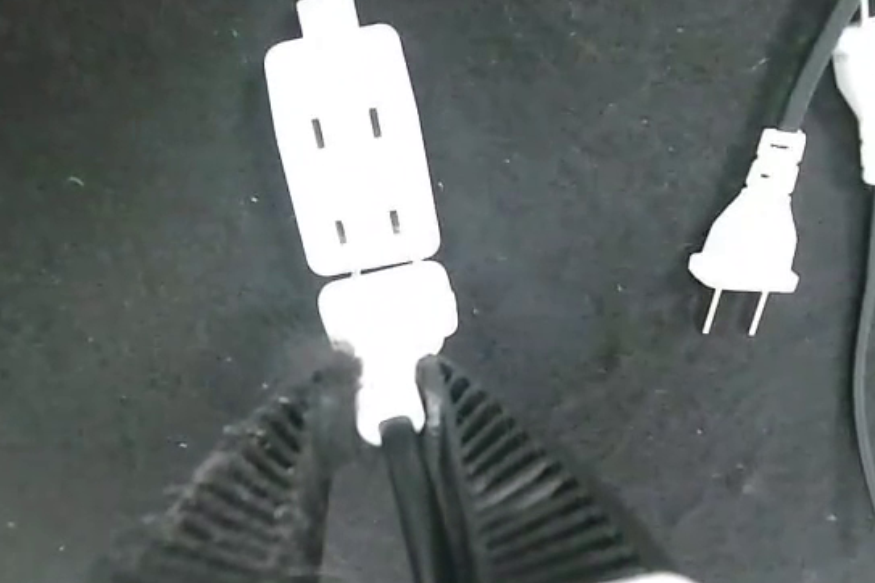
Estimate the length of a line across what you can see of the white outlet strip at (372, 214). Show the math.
Real span ≈ 2.8 cm
Endpoints: (300, 230), (432, 201)
Apparent span = √((432 − 300)² + (230 − 201)²) = 135 px
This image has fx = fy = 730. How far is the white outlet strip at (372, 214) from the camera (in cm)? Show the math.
Distance = focal length × real span / apparent span = 730 × 2.8 / 135 = 15.1 cm
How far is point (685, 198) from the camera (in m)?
0.18
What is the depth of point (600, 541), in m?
0.09
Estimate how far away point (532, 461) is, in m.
0.10
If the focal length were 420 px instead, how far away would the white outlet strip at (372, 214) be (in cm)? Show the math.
Distance = focal length × real span / apparent span = 420 × 2.8 / 135 = 8.7 cm
